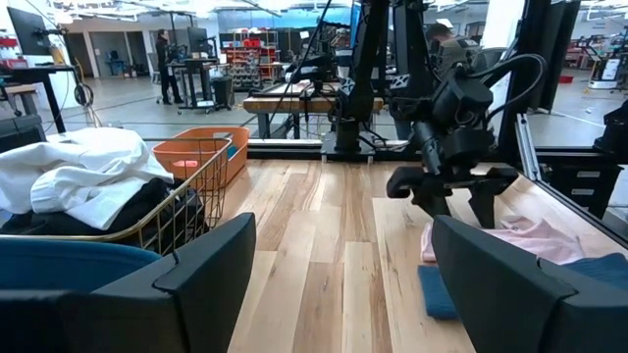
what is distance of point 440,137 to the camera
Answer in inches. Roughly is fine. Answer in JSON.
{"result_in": 19}
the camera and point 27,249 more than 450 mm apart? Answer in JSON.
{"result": false}
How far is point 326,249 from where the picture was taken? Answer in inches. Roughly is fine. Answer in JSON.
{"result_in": 17}
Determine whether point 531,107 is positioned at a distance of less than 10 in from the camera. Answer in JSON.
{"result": false}
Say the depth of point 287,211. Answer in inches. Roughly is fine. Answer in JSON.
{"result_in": 21}
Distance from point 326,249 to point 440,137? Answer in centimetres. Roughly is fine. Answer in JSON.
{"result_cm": 24}
